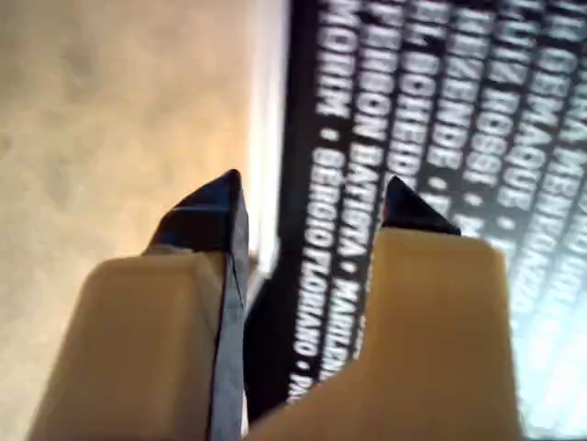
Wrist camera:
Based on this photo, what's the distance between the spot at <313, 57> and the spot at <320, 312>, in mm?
351 millimetres
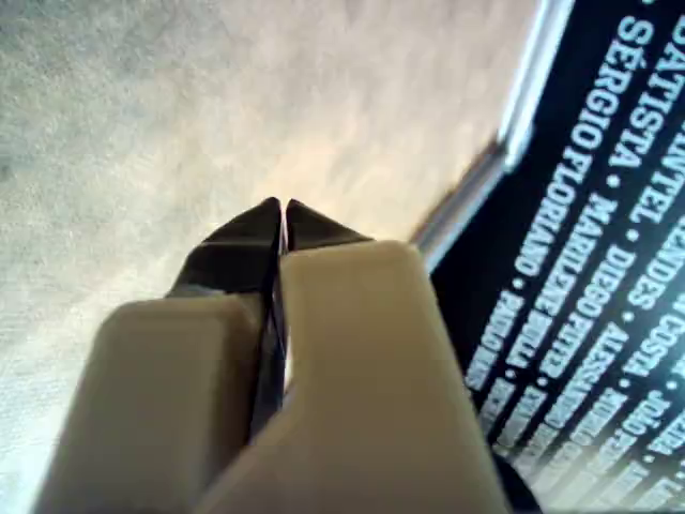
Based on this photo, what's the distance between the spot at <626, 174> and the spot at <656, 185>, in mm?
31 millimetres
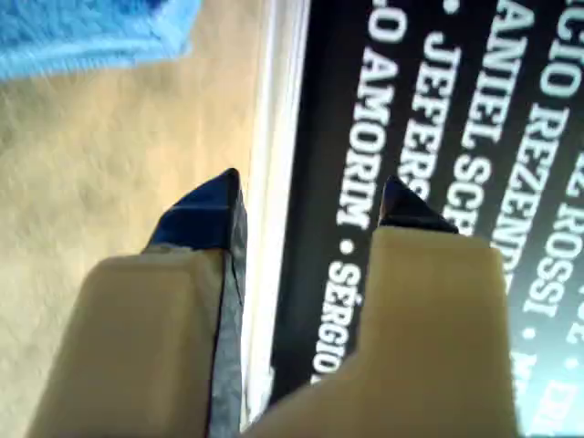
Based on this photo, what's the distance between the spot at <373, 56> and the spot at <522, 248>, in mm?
205 millimetres
